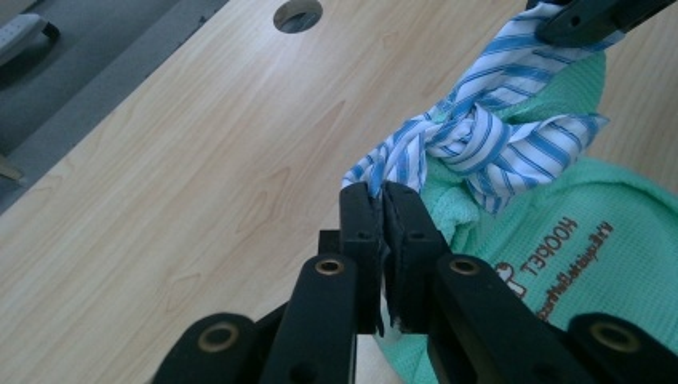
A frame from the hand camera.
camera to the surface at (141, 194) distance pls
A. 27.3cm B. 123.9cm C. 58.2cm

A.

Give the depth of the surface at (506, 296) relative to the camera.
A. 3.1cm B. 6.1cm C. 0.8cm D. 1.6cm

B.

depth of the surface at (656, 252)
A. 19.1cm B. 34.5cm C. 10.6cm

A.

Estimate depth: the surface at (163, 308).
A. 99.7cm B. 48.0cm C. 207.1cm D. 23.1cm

D.

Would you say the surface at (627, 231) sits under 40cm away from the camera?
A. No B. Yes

B.

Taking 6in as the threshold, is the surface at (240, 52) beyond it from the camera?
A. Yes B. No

A.

